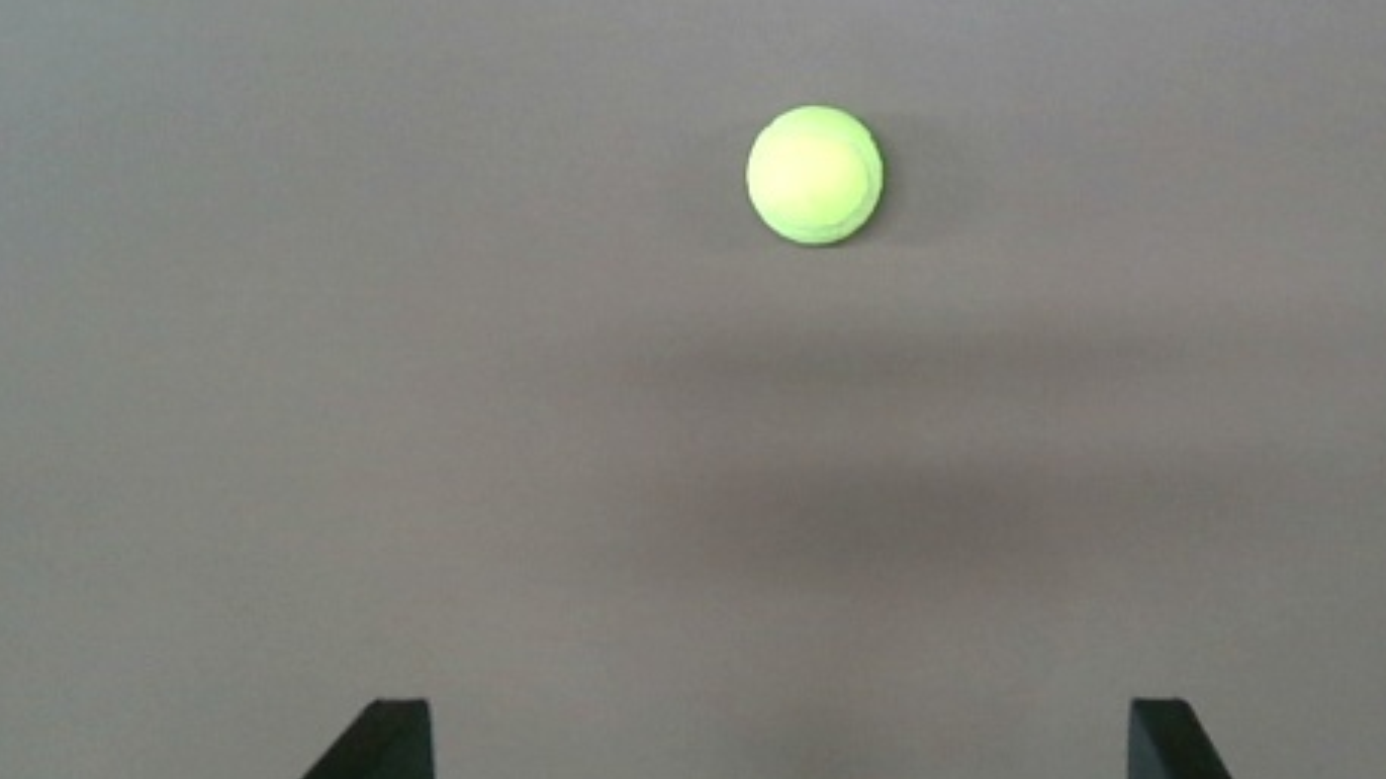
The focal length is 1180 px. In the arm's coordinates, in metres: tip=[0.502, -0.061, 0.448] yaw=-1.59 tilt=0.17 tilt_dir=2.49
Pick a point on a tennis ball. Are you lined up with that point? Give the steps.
Tennis ball: pixel (811, 162)
Going straight down, the gripper lands at: (928, 198)
Offset right in the picture ≈ -0.052 m
Offset up in the picture ≈ 0.025 m
Picture right, in the arm's axes = (cos(yaw), sin(yaw)) = (cos(-1.59), sin(-1.59)) = (-0.019, -1.000)
Picture up, in the arm's axes = (-sin(yaw), cos(yaw)) = (1.000, -0.019)
Move = offset right * picture right + offset up * picture up = -0.052 * (-0.019, -1.000) + 0.025 * (1.000, -0.019) = (0.026, 0.052) m
New position = tip + move = (0.502, -0.061) + (0.026, 0.052) = (0.528, -0.009) m
Distance to move = sqrt(0.026^2 + 0.052^2) = 0.058 m
Lined up (within 0.02 m)? 0.058 >= 0.02, so no
